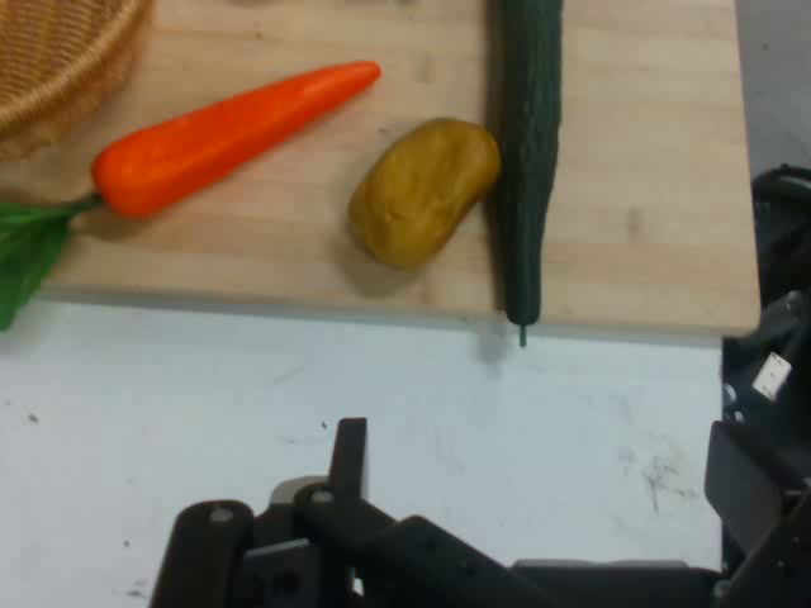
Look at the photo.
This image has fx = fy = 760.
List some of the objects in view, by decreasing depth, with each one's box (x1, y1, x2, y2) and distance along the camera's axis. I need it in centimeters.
- wicker basket: [0, 0, 153, 161]; 45.3 cm
- wooden cutting board: [0, 0, 758, 333]; 44.6 cm
- dark green cucumber: [495, 0, 563, 346]; 42.4 cm
- orange carrot: [93, 62, 380, 217]; 40.6 cm
- yellow potato: [350, 119, 501, 269]; 39.0 cm

